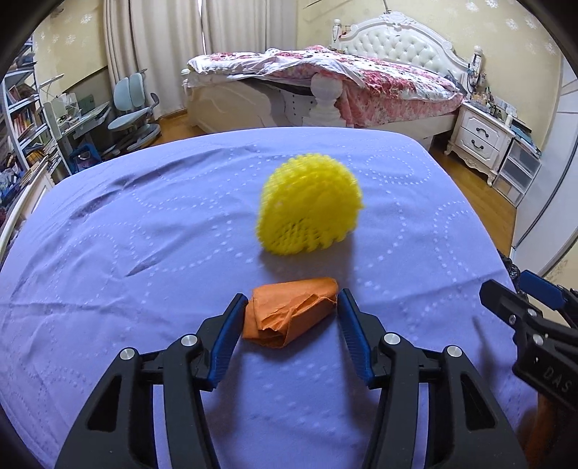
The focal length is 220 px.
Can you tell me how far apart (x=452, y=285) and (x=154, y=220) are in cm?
25.5

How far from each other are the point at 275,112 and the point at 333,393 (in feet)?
2.915

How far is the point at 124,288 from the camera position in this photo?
0.134 metres

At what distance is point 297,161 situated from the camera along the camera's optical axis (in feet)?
0.372

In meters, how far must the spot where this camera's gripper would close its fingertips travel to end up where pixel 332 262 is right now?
0.039

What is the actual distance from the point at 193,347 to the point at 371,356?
62 mm

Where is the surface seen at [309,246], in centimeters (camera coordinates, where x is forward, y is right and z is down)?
(14.0, 1.2, 0.3)

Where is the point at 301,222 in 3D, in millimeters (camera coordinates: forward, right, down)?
(125, 6, -12)

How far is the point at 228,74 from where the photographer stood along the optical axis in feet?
2.625

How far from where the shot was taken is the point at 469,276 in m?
0.131

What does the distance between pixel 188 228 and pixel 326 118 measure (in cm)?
56.7

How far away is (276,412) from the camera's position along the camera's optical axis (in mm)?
89

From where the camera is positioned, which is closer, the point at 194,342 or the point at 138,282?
the point at 194,342

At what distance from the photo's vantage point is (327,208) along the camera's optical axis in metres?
0.118

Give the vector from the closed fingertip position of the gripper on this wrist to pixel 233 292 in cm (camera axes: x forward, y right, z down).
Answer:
(0.4, -3.6, -0.3)

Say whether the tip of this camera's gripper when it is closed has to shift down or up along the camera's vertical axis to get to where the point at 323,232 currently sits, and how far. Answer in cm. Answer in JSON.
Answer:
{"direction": "up", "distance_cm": 4.1}

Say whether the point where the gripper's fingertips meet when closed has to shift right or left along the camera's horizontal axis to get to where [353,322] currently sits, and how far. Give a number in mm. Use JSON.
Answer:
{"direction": "right", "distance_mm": 26}

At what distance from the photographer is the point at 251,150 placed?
244 millimetres

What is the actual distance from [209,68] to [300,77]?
34.35 inches

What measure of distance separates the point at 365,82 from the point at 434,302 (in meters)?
0.706

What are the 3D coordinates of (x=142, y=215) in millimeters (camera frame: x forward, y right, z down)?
(182, -146, -26)

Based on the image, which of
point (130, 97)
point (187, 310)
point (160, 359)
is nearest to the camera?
point (160, 359)

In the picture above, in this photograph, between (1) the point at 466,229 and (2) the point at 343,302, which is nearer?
(2) the point at 343,302

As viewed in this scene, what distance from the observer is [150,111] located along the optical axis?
59.49 inches

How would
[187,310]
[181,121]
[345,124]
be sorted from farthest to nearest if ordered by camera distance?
[181,121] > [345,124] > [187,310]

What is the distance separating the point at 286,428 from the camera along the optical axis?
8.3 cm

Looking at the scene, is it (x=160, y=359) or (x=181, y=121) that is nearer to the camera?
(x=160, y=359)
